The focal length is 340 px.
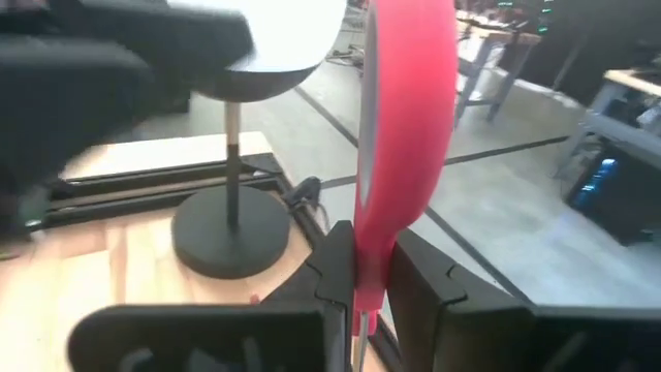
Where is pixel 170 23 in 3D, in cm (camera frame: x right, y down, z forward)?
(-5.0, -5.1, 10.3)

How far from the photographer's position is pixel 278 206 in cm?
48.9

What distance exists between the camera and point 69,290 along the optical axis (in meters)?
0.354

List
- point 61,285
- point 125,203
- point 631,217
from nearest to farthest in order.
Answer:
point 61,285
point 125,203
point 631,217

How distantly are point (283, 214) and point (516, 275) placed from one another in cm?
164.1

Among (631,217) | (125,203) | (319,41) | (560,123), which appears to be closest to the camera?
(319,41)

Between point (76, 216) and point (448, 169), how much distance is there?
236.0cm

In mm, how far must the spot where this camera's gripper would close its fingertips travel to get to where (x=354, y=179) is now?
2059

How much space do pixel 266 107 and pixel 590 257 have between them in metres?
2.456

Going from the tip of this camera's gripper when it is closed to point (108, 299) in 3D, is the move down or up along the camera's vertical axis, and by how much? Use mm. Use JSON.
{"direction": "down", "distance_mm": 103}

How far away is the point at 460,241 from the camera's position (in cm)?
183.8

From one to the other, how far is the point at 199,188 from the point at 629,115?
8.862 ft

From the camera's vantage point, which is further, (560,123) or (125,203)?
(560,123)

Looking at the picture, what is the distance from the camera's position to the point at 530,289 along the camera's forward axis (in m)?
1.631

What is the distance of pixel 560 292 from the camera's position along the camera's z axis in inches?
65.19

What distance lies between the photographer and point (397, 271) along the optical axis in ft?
0.277

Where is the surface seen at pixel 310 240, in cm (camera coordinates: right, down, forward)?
(-3.0, 7.6, 46.9)

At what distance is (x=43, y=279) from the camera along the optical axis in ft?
1.176

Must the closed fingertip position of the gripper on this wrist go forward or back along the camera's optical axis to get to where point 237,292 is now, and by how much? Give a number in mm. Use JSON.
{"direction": "forward", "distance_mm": 282}

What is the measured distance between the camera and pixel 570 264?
184.4cm

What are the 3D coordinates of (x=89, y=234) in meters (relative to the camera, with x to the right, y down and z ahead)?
(-0.306, 0.061, 0.417)

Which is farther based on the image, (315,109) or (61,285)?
(315,109)

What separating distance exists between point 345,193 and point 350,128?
2.979 ft

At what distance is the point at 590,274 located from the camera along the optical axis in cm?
180.6

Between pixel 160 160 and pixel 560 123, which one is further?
pixel 560 123

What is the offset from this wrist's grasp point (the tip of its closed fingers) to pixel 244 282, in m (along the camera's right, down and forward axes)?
(-0.117, 0.099, 0.296)

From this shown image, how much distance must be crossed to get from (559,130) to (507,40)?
4.442ft
